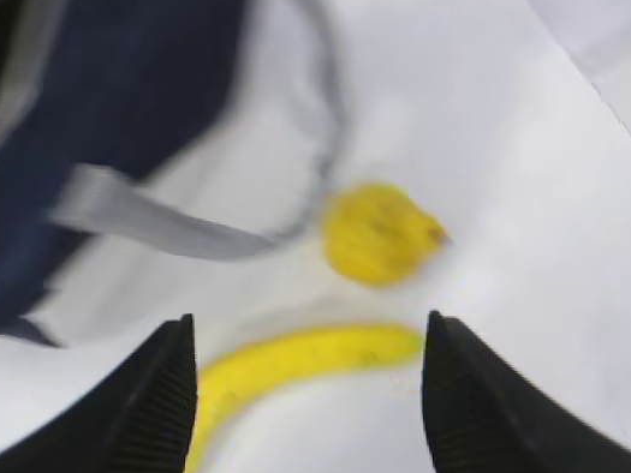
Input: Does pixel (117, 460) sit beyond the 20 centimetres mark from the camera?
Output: no
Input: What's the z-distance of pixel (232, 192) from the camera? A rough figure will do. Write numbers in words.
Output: thirty-nine centimetres
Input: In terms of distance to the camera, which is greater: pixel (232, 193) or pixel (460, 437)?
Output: pixel (232, 193)
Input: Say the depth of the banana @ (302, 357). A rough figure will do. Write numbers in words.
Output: thirty-eight centimetres
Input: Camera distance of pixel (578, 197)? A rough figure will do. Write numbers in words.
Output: forty-seven centimetres
